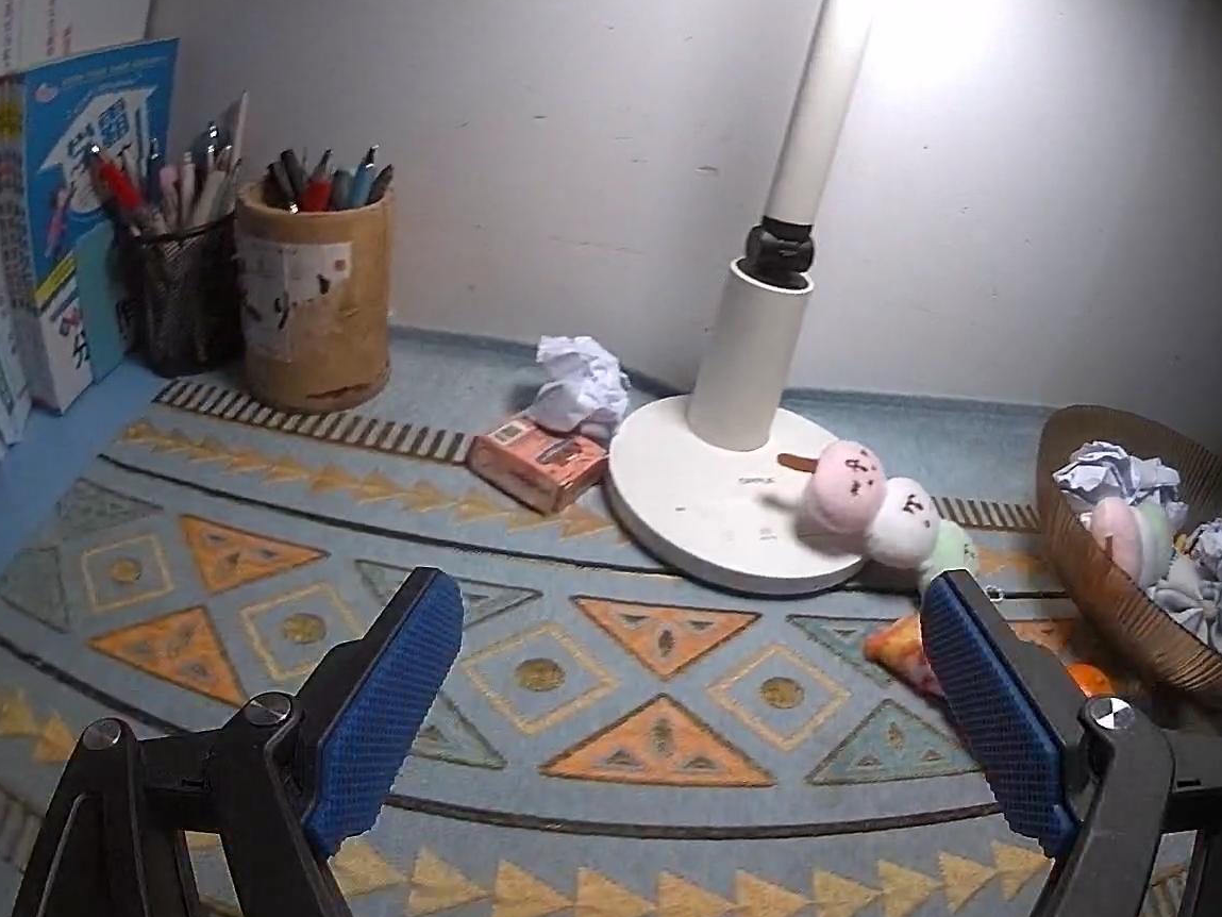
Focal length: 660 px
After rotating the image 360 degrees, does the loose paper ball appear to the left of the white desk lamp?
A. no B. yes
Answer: B
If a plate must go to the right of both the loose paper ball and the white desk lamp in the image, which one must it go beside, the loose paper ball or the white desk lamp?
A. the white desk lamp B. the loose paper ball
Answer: A
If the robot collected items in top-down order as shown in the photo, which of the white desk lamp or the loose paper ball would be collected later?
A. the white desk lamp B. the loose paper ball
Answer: B
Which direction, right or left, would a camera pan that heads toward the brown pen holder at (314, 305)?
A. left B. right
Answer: A
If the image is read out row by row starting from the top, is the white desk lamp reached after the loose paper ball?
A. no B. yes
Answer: A
